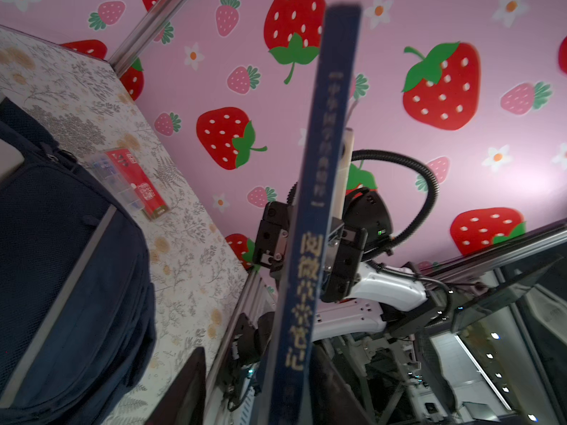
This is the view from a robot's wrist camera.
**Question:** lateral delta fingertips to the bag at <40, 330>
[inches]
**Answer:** left by 8.5in

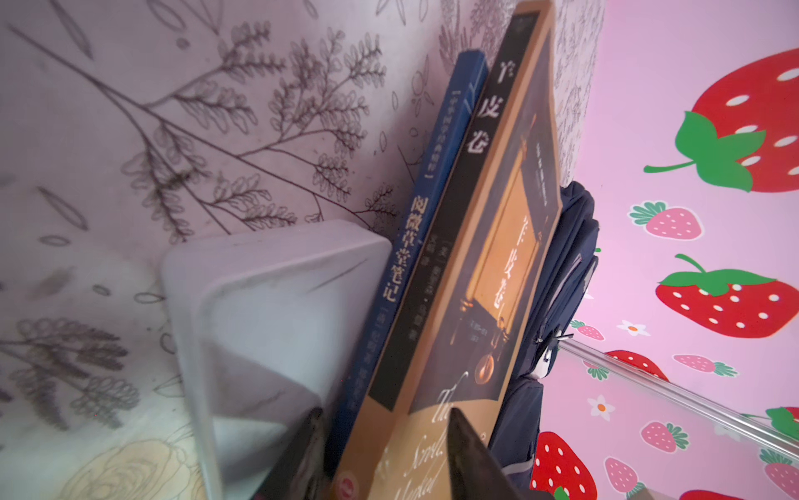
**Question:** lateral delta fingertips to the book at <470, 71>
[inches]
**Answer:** right by 1.2in

